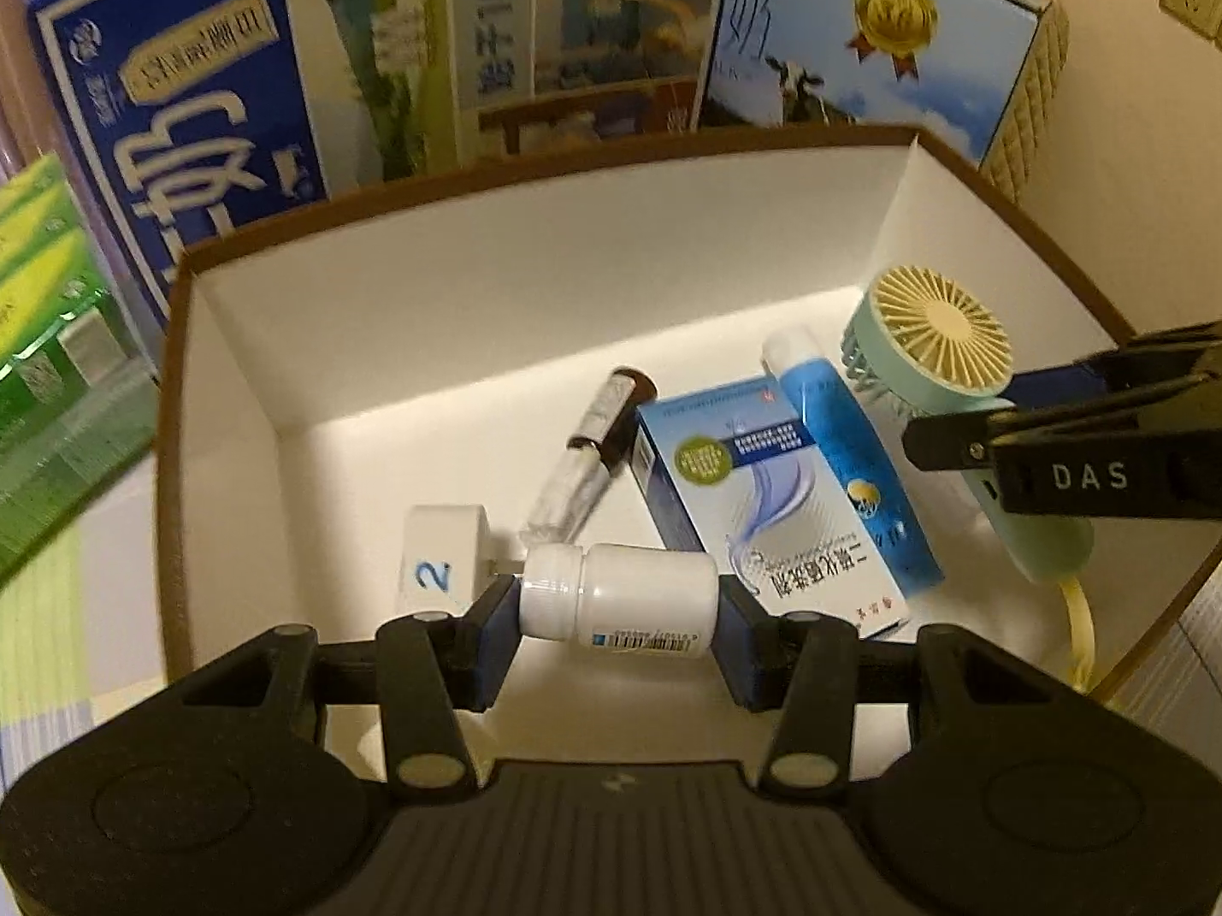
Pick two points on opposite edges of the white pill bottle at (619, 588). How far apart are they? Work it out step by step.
Real span ≈ 2.5 cm
Opposite edges: (614, 651), (624, 546)
Span in the image = √((624 - 614)² + (651 - 546)²) = 105 px
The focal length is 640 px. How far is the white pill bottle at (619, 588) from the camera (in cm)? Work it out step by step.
Distance from the camera = focal length · real span / span in the image = 640 · 2.5 / 105 = 15.2 cm
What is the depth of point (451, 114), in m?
0.23
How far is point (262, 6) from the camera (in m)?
0.15
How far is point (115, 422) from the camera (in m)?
0.23
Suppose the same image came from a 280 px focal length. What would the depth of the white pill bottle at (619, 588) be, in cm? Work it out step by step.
Distance from the camera = focal length · real span / span in the image = 280 · 2.5 / 105 = 6.7 cm
